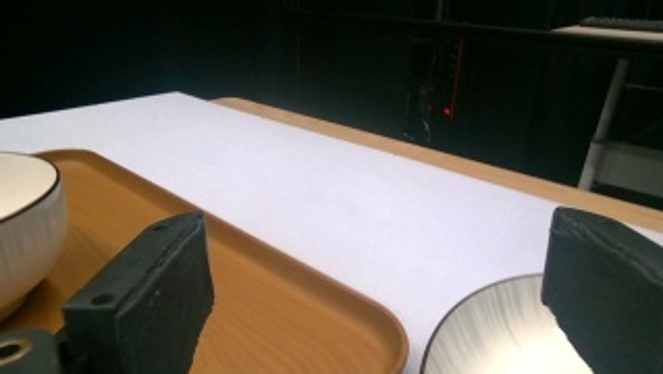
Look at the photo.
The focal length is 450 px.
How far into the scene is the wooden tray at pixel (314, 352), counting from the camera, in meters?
From the lens, the wooden tray at pixel (314, 352) is about 0.206 m away.
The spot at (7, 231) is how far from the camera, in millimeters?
The distance from the camera to the spot at (7, 231) is 184 mm.
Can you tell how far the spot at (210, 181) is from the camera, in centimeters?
The distance from the camera to the spot at (210, 181) is 39.6 cm.
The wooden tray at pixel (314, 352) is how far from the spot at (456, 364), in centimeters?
The Euclidean distance from the spot at (456, 364) to the wooden tray at pixel (314, 352) measures 6.5 cm.
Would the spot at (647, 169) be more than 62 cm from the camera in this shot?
yes
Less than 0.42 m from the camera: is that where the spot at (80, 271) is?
yes
